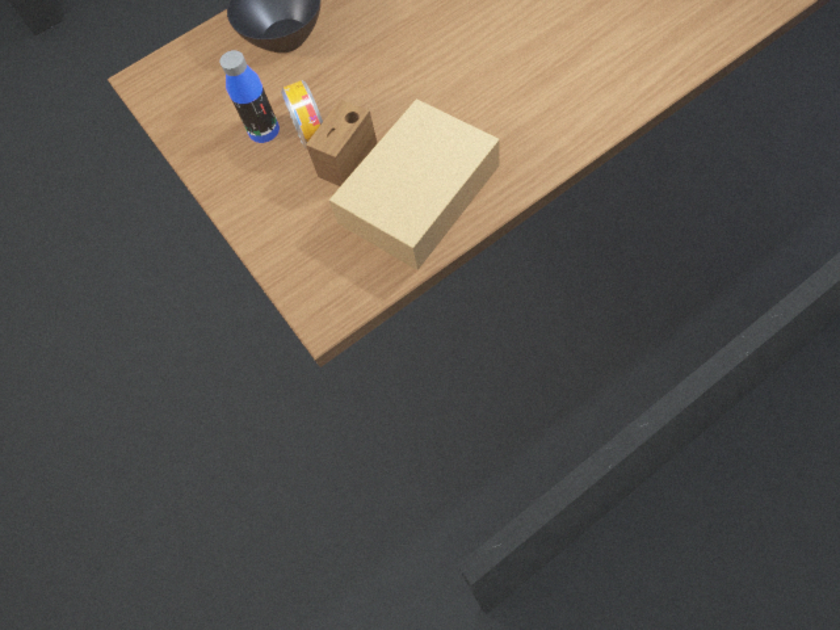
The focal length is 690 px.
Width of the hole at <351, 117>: 1.9 centimeters
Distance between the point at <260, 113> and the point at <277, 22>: 22.7 centimeters
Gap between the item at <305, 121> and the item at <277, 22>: 8.9 centimeters
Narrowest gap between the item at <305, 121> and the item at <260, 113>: 1.9 centimeters
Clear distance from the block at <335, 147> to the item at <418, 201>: 2.5 centimeters
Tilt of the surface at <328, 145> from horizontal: 1 degree
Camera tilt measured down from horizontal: 64 degrees
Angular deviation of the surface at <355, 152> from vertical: 0 degrees
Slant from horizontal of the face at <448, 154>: 0 degrees
